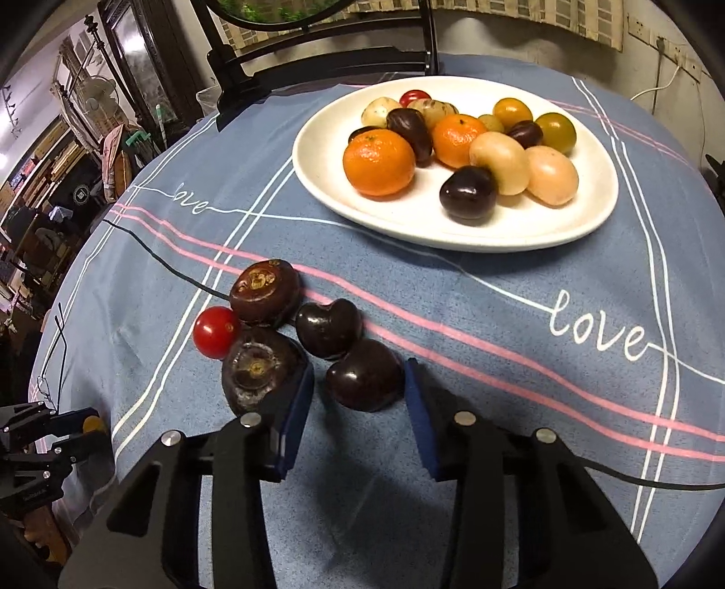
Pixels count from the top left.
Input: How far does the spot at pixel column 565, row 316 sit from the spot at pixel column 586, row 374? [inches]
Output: 1.3 in.
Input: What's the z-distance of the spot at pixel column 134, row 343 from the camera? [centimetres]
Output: 17.3 cm.
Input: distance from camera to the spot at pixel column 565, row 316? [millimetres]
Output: 117 mm.
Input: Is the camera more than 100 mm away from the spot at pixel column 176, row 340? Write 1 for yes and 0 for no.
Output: 1
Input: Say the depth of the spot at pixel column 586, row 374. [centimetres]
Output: 10.0 cm.
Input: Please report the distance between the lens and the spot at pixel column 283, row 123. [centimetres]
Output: 28.4 cm.
